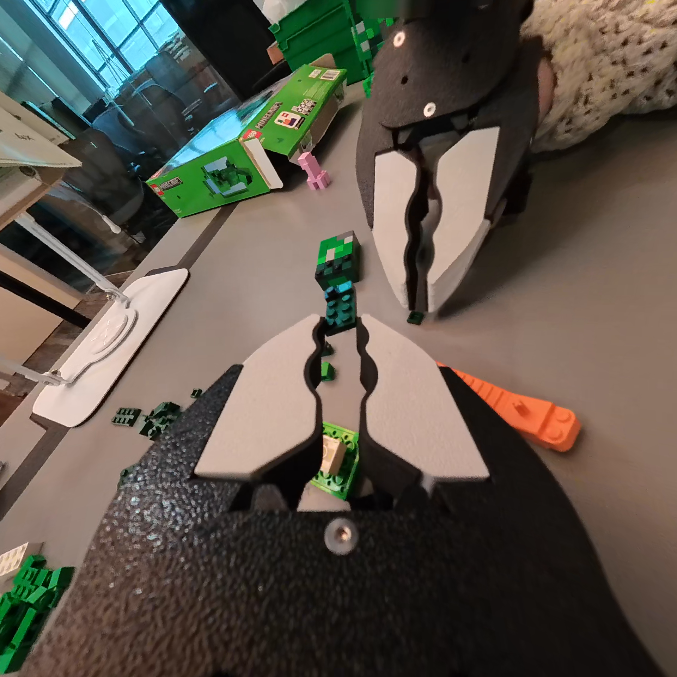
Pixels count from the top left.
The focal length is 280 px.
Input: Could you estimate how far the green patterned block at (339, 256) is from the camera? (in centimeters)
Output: 23.1 centimeters
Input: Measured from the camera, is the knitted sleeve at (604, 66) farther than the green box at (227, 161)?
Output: no
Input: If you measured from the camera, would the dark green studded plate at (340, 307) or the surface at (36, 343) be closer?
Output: the dark green studded plate at (340, 307)
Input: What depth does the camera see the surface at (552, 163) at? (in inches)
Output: 8.2 inches
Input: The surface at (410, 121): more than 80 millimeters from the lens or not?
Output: yes
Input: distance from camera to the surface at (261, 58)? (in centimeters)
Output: 119.4 centimeters
